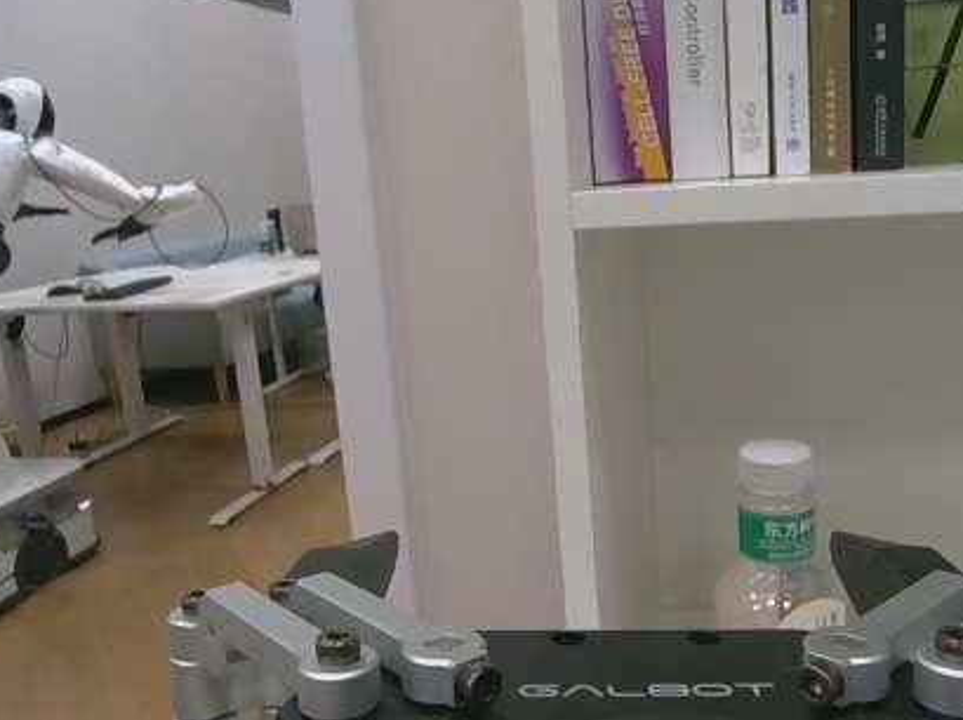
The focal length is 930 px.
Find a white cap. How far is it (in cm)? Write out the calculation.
Position in the image: (778, 467)
Edge pixels: (740, 469), (813, 469)
Size in the image = 813 - 740 = 73 px
Physical size ≈ 3.8 cm
Distance from the camera = focal length × physical size / size in the image = 930 × 3.8 / 73 = 48.4 cm
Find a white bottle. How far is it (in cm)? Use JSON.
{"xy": [778, 577], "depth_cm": 48.6}
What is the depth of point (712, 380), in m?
0.698
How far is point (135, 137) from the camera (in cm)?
453.2
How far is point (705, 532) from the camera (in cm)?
72.4
